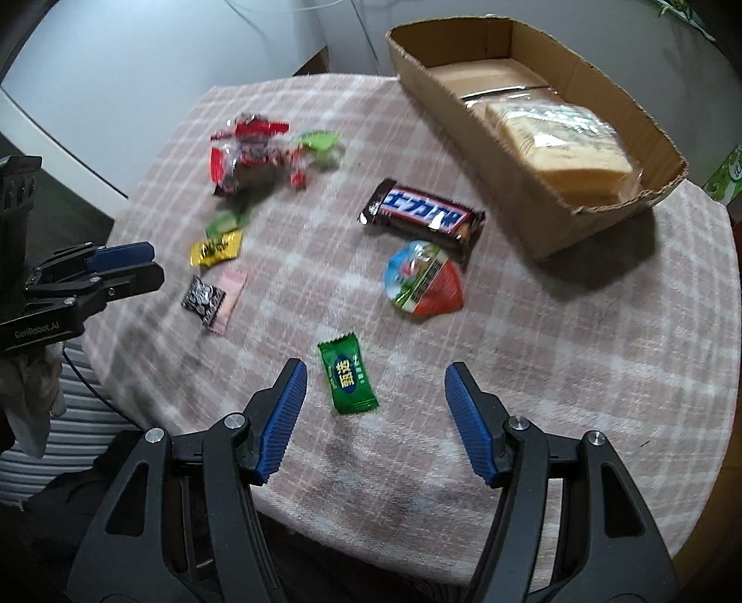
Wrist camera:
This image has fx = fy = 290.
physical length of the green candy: 4.6 centimetres
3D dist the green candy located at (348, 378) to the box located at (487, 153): 15.8 centimetres
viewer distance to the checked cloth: 14.5 centimetres
